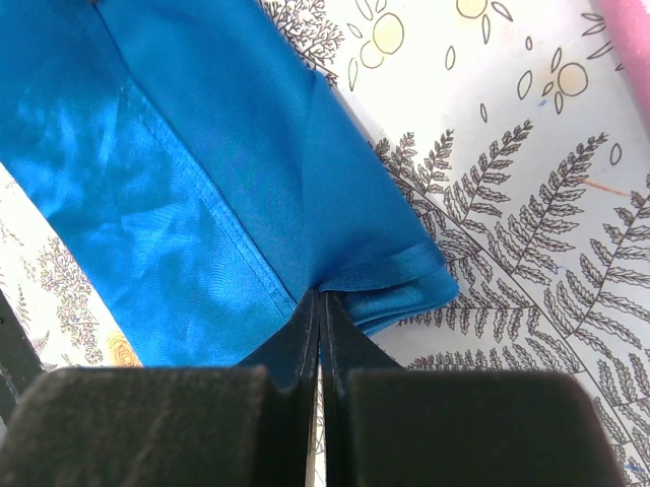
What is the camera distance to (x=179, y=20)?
0.143 metres

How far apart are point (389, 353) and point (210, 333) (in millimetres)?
84

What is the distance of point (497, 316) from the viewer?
0.127 m

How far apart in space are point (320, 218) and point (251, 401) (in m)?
0.101

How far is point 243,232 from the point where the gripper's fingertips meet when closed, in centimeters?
4.1

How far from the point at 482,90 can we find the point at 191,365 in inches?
6.91

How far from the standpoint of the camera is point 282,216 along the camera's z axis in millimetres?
146

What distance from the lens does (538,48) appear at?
103 mm

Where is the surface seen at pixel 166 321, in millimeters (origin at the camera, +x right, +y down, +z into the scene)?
(-79, 36, 198)

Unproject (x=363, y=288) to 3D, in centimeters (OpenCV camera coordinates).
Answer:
(1.2, 1.3, 13.0)

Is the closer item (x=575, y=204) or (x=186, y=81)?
(x=575, y=204)

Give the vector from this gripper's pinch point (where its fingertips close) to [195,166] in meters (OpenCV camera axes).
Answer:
(-0.051, -0.052, 0.011)

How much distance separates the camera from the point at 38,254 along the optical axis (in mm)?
252

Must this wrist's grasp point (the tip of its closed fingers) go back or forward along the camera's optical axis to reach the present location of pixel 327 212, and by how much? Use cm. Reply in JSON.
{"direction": "back", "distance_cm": 2.0}

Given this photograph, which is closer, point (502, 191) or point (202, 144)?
point (502, 191)

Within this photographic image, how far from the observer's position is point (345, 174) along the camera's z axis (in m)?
0.125

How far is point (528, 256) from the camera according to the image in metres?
0.118

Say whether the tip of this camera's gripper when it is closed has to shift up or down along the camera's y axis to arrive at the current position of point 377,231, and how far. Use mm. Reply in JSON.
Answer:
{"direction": "up", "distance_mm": 24}

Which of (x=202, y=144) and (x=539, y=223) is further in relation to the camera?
(x=202, y=144)

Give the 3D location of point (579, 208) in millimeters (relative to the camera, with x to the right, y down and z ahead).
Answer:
(70, -11, 108)

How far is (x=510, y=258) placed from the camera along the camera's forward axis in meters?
0.120

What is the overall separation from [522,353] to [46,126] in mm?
242

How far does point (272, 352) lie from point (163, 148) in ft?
0.386

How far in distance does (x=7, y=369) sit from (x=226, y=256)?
292 mm

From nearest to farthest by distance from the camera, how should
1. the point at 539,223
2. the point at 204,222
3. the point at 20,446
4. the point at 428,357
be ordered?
the point at 20,446, the point at 539,223, the point at 428,357, the point at 204,222

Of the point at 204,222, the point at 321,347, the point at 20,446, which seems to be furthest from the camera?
the point at 204,222

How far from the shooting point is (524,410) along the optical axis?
3.1 centimetres
